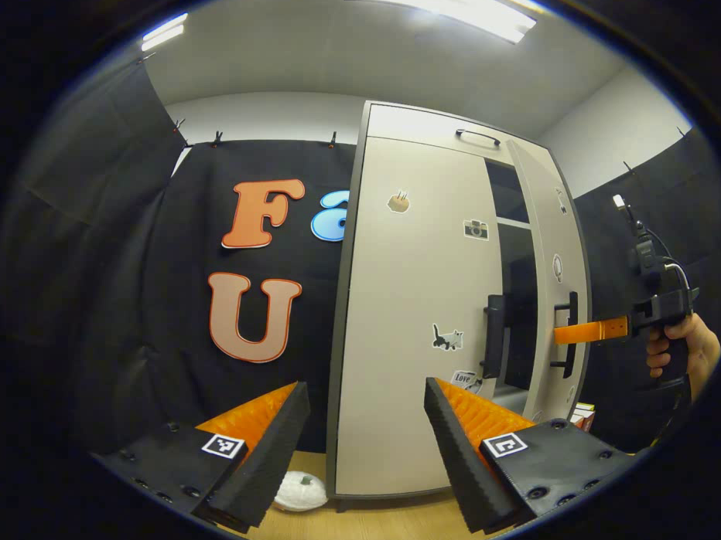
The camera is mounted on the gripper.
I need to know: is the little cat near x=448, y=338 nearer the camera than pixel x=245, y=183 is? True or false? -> True.
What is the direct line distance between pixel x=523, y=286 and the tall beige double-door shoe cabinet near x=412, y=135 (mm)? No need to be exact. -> 593
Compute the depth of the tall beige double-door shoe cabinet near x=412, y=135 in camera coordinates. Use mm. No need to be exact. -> 457
